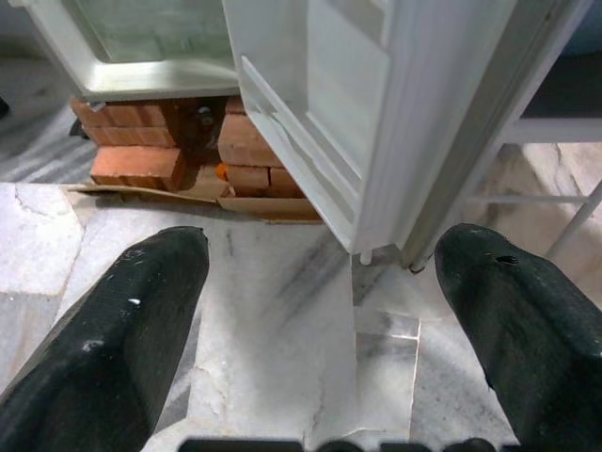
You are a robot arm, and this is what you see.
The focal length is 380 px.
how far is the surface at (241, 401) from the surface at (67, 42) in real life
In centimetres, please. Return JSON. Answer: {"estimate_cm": 78.6}
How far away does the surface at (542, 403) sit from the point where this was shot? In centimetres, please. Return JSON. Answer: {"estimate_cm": 6.4}
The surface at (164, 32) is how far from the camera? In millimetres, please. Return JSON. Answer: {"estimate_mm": 804}
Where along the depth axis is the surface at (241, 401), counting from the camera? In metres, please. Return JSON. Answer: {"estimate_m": 0.744}
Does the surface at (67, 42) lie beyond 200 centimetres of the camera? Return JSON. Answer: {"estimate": false}
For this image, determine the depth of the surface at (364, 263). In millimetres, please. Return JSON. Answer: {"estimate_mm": 865}
